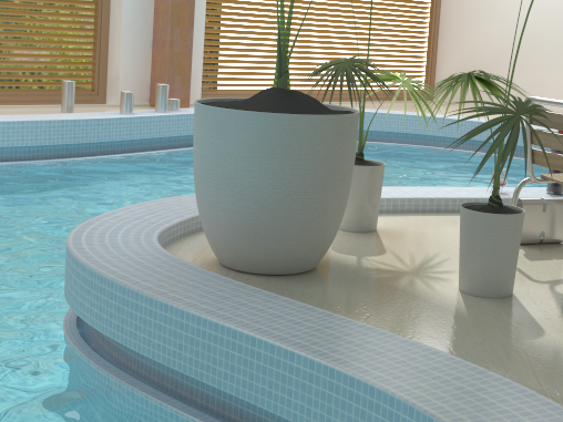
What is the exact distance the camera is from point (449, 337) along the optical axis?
10.5 ft

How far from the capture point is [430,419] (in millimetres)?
2366

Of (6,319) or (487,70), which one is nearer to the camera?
(6,319)

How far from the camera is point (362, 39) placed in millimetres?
12981

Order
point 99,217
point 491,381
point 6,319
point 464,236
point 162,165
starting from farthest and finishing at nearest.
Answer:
point 162,165 → point 99,217 → point 6,319 → point 464,236 → point 491,381

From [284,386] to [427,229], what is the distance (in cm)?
222

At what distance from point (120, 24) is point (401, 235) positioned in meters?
6.01

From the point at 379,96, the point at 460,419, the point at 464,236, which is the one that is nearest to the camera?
the point at 460,419

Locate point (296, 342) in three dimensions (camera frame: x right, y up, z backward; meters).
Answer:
(0.04, -0.37, -2.83)

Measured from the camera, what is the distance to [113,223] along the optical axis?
4.25 m

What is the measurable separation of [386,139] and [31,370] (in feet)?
24.8

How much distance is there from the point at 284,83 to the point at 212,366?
1.30 metres

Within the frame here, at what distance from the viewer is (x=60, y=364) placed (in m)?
3.54

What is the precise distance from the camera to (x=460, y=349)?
122 inches

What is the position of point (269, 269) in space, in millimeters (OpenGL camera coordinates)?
(-43, -223, -3825)

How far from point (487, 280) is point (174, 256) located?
1.18 metres

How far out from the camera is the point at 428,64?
1364 centimetres

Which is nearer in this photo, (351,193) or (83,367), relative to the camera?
(83,367)

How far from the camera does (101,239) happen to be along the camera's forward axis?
394 centimetres

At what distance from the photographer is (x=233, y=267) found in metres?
3.88

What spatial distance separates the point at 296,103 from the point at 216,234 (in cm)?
59

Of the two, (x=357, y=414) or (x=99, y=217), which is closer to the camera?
(x=357, y=414)

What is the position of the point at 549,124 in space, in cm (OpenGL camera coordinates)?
(116, 37, -419)
